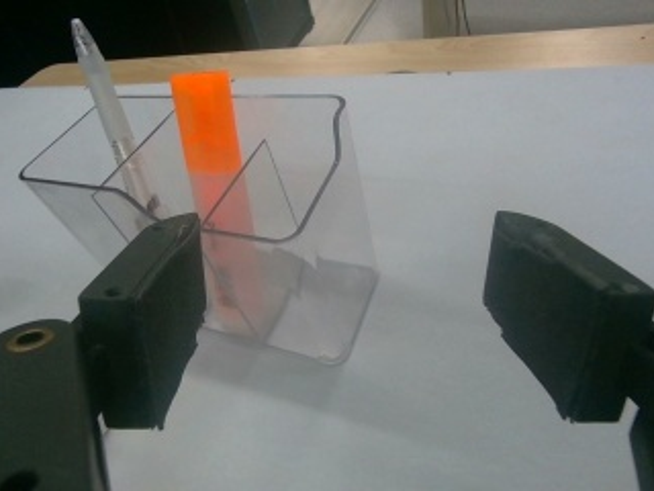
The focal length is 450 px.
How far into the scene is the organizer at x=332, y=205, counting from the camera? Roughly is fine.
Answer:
It's about 16 centimeters away.
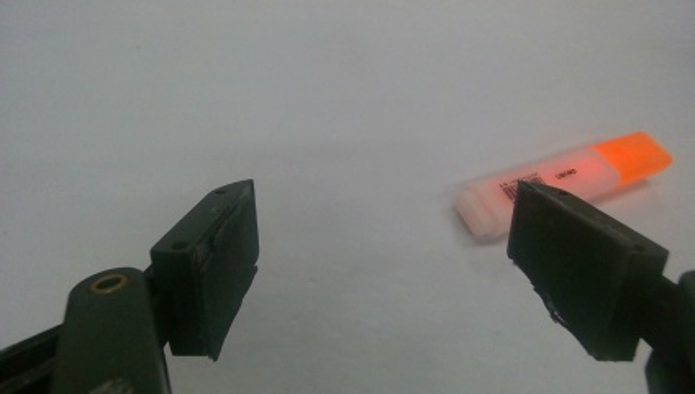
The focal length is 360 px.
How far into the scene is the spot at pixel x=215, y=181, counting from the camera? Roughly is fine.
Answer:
It's about 16 centimeters away.
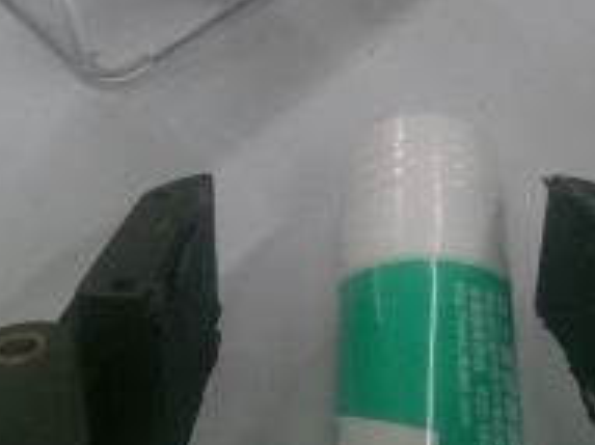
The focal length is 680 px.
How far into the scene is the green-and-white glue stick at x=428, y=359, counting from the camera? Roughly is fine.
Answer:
It's about 9 centimeters away.
